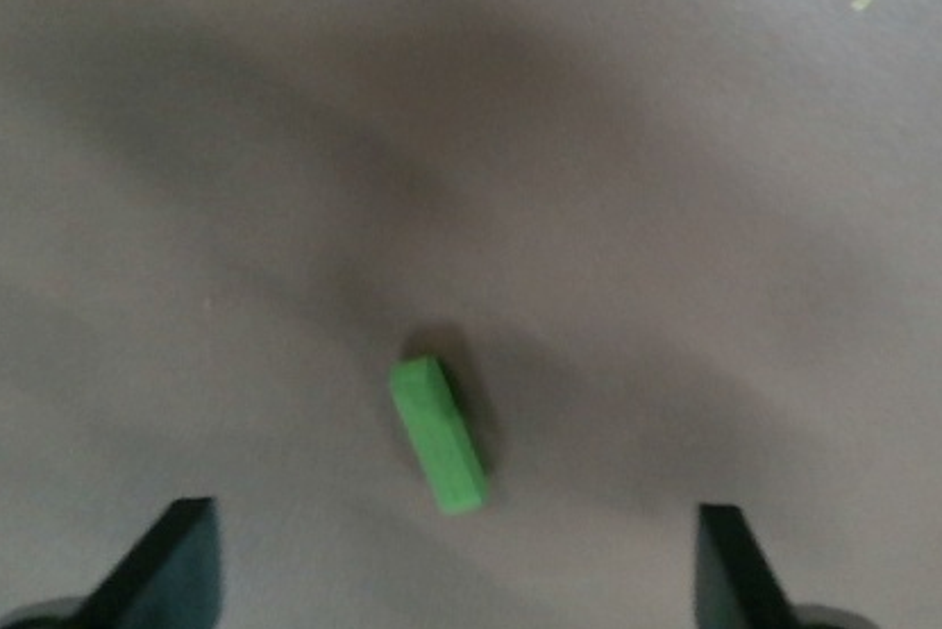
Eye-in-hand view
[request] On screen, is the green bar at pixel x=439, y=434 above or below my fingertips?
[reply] above
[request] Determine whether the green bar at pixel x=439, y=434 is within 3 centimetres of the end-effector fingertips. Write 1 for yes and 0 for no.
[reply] 1
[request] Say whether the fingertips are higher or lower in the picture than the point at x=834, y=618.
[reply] higher
